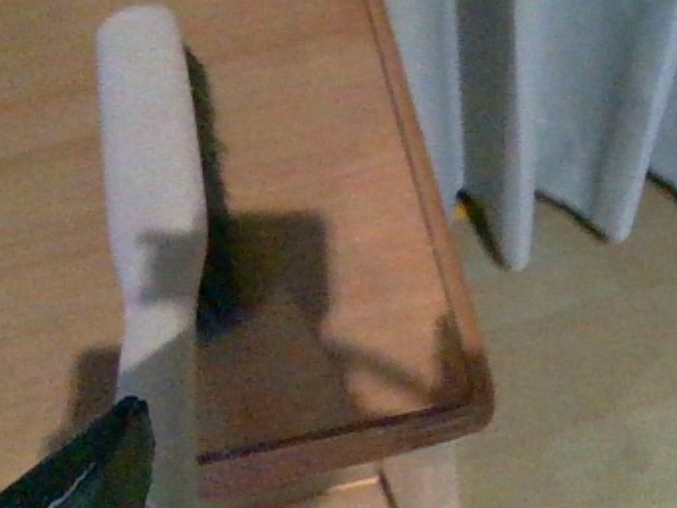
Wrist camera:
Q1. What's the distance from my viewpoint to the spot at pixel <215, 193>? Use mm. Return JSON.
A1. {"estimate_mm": 385}

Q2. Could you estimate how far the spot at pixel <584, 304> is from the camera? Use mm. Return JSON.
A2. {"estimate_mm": 894}

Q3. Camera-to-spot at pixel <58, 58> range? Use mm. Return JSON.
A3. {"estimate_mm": 451}

